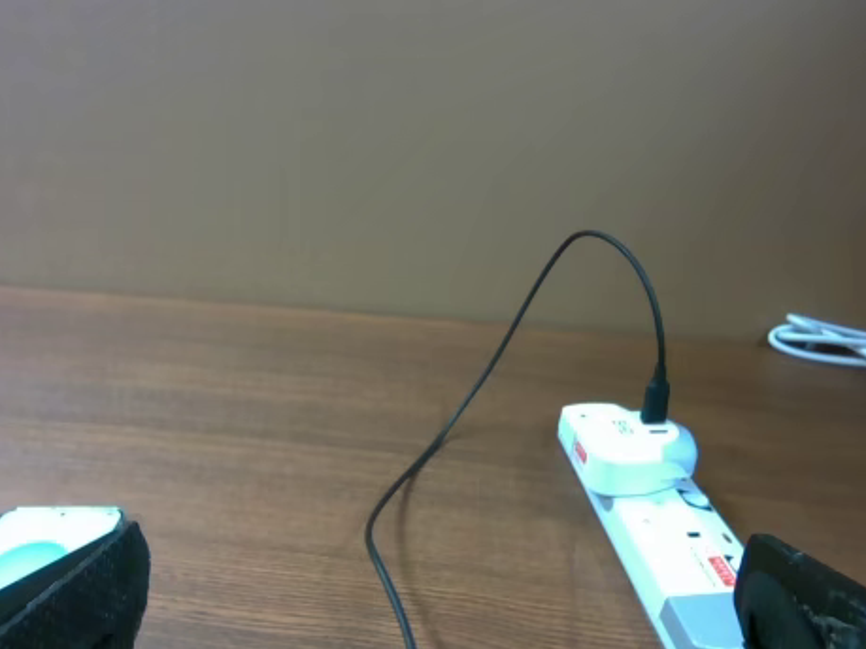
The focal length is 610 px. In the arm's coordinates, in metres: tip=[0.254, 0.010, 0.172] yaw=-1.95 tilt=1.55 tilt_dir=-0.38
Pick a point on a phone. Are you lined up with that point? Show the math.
Phone: pixel (36, 534)
Going straight down, the gripper lands: below the image
Offset right in the image ≈ -0.209 m
Offset up in the image ≈ 0.176 m
Image right, in the arm's axes = (cos(yaw), sin(yaw)) = (cos(-1.95), sin(-1.95)) = (-0.370, -0.929)
Image up, in the arm's axes = (-sin(yaw), cos(yaw)) = (0.929, -0.370)
Move = offset right · image right + offset up · image up = -0.209 · (-0.370, -0.929) + 0.176 · (0.929, -0.370) = (0.241, 0.129) m
Target = tip + move = (0.254, 0.010) + (0.241, 0.129) = (0.495, 0.139) m
Length of the move = √(0.241² + 0.129²) = 0.273 m
Lined up (within 0.02 m)? 0.273 ≥ 0.02, so no
